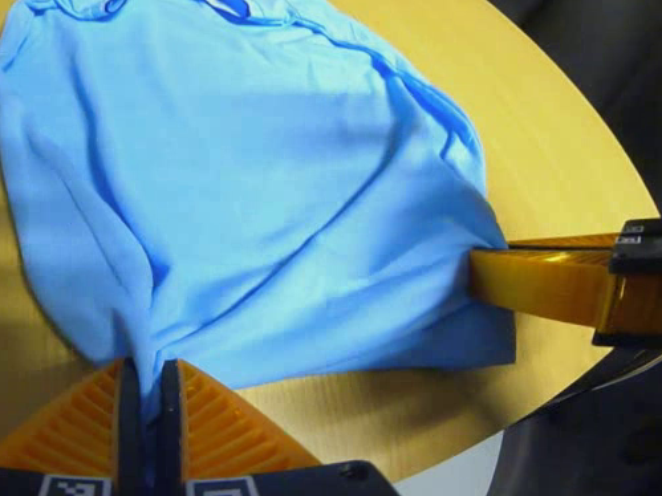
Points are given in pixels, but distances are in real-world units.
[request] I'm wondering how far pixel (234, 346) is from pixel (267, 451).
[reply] Approx. 7.2 cm
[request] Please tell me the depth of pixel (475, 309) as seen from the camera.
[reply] Approx. 22.7 cm
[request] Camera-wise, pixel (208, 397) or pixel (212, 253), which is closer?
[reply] Pixel (208, 397)
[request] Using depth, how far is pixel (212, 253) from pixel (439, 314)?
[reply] Approx. 12.1 cm
